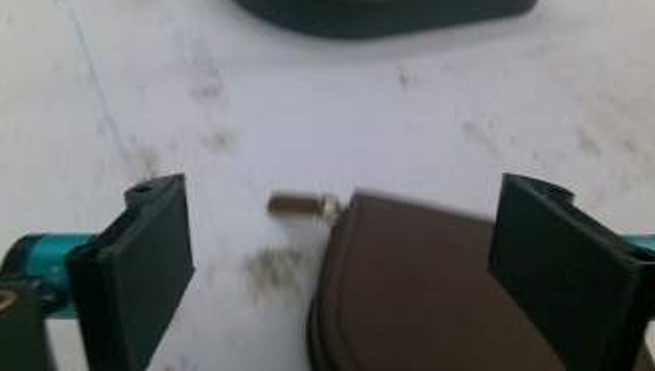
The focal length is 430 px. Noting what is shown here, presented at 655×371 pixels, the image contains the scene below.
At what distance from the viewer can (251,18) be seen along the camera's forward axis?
28.7cm

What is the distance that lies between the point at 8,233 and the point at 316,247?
0.118 m

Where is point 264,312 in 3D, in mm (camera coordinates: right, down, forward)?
(-23, 47, 156)

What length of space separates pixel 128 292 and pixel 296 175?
13.6 centimetres

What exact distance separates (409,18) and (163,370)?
0.864 feet

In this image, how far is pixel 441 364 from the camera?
0.463 ft

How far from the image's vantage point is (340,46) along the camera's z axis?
0.937ft

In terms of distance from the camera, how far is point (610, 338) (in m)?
0.071

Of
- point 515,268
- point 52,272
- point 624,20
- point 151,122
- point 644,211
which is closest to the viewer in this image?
point 52,272

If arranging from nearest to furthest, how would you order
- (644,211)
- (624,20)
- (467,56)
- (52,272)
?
(52,272) → (644,211) → (467,56) → (624,20)

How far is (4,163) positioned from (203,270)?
0.099m

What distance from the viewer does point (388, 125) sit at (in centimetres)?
24.1

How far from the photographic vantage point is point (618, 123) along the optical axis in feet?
0.954

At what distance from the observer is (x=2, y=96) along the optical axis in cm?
19.9

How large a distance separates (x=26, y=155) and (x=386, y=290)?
0.531 feet

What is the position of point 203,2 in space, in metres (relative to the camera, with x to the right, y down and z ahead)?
(-0.084, -0.123, 0.288)

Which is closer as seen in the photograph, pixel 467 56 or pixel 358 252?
pixel 358 252

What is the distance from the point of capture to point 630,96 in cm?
31.9

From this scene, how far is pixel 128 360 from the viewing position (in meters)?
0.070

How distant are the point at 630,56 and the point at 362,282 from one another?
33.5cm

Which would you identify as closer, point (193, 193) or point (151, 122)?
point (193, 193)

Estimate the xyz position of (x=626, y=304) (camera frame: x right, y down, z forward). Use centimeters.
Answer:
(4.6, 1.9, 6.9)

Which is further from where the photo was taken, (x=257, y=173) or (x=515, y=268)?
(x=257, y=173)
